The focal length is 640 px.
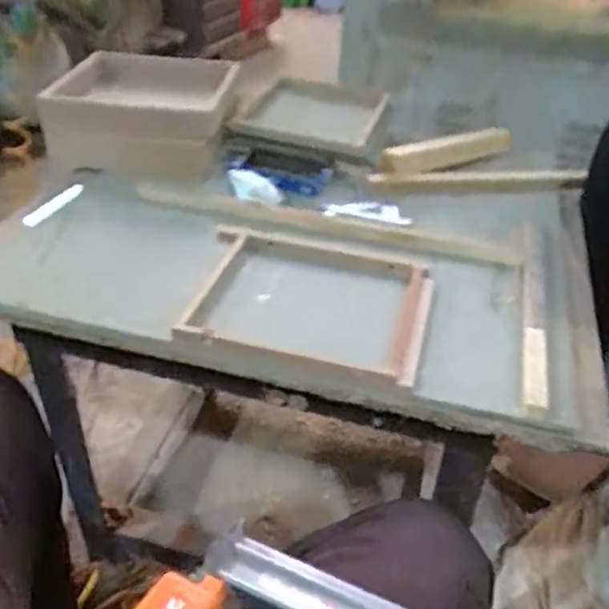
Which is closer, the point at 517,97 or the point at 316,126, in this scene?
the point at 316,126

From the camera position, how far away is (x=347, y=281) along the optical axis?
67.1 centimetres

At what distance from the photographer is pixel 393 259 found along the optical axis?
702mm

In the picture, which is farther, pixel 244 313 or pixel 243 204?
pixel 243 204

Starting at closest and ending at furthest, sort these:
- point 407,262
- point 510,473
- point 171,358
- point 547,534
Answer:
1. point 171,358
2. point 407,262
3. point 547,534
4. point 510,473

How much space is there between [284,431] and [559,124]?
87.9 cm

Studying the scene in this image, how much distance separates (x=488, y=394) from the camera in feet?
1.759

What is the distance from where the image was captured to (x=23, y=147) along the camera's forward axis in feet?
5.885

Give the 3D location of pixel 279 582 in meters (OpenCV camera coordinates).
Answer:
(-0.017, 0.191, 0.440)

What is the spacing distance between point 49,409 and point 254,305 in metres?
0.292

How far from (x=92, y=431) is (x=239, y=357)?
686 millimetres

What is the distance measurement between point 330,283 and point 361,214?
194 mm

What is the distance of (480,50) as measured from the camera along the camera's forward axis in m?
1.341

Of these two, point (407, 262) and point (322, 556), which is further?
point (407, 262)

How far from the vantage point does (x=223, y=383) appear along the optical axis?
2.020 feet

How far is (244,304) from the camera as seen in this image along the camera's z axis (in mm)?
652

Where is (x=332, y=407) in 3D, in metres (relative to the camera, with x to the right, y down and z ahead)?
(0.026, 0.096, 0.595)

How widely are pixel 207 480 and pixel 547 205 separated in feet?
2.262

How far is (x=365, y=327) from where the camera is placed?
634 millimetres

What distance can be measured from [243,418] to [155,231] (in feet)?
1.723

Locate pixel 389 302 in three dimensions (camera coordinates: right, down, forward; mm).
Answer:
(86, -2, 647)

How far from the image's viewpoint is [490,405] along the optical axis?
530 mm

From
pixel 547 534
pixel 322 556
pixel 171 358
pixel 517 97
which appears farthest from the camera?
pixel 517 97
